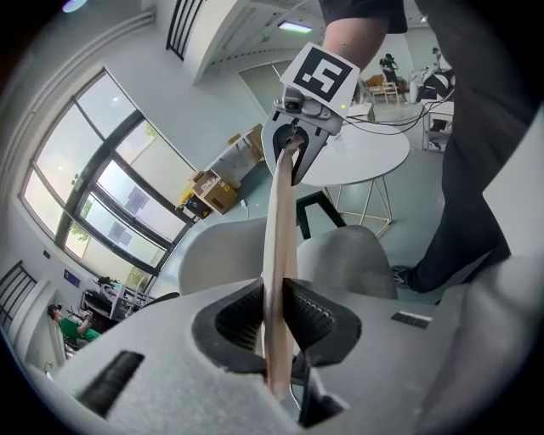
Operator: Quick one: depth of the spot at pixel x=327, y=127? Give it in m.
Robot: approximately 0.151 meters
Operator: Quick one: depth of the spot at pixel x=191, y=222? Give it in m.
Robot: approximately 2.549 meters
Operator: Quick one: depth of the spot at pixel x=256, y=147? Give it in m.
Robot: approximately 2.626 meters
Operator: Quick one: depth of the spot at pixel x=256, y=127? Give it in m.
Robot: approximately 2.707 meters
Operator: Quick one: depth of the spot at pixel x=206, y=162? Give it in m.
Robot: approximately 2.296 meters
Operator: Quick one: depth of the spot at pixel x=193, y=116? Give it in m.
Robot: approximately 1.890 meters
